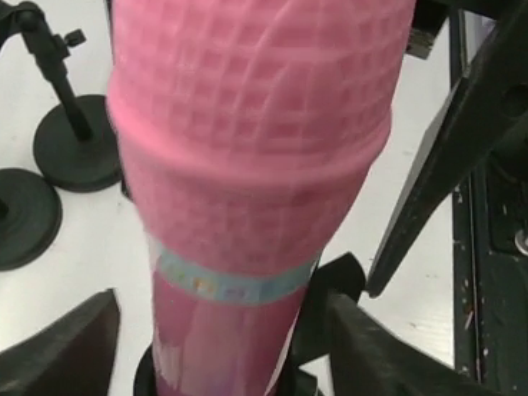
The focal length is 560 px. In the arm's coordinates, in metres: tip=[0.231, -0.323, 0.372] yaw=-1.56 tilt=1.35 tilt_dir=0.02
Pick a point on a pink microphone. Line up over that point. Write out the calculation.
Pink microphone: pixel (265, 2)
Spot straight below the gripper: (221, 308)
Error right in the picture ≈ 0.014 m
Error up in the picture ≈ 0.003 m
Picture right, in the arm's axes = (cos(yaw), sin(yaw)) = (cos(-1.56), sin(-1.56)) = (0.011, -1.000)
Picture up, in the arm's axes = (-sin(yaw), cos(yaw)) = (1.000, 0.011)
Move = error right · picture right + error up · picture up = 0.014 · (0.011, -1.000) + 0.003 · (1.000, 0.011) = (0.003, -0.014) m
New position = tip + move = (0.231, -0.323) + (0.003, -0.014) = (0.234, -0.337) m
Distance to move = √(0.003² + (-0.014)²) = 0.014 m
Lined up already (within 0.02 m)? 0.014 < 0.02, so yes
